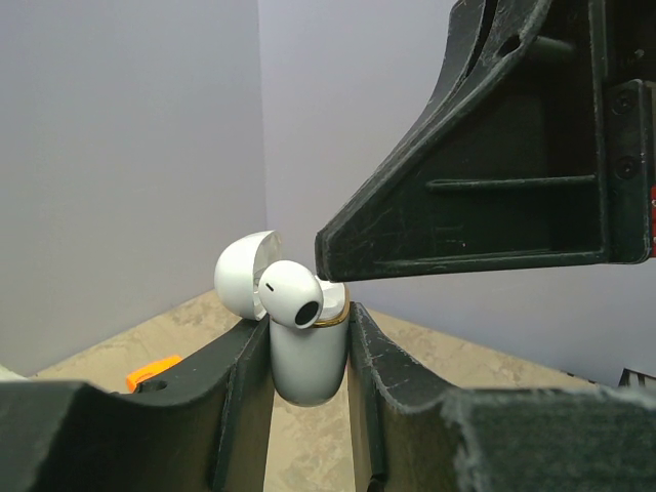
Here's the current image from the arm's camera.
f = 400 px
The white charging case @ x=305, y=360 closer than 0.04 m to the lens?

no

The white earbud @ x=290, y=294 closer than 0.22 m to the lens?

yes

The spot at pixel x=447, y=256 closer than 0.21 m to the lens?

yes

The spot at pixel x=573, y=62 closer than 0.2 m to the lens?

yes

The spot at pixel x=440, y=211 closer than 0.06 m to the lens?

no

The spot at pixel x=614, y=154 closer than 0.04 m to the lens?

no

